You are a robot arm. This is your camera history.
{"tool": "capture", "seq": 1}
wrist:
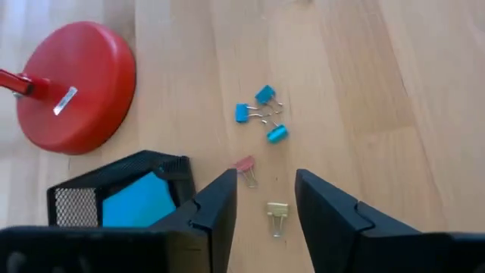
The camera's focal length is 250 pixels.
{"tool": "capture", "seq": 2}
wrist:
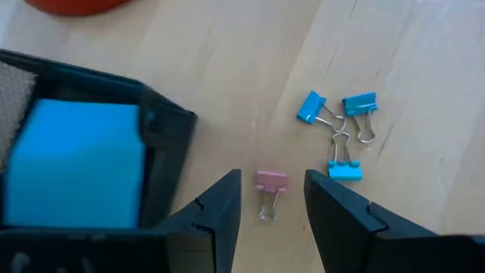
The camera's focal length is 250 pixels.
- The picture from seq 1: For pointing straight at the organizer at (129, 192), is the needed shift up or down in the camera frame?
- down
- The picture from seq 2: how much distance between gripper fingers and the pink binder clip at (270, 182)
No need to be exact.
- about 19 millimetres
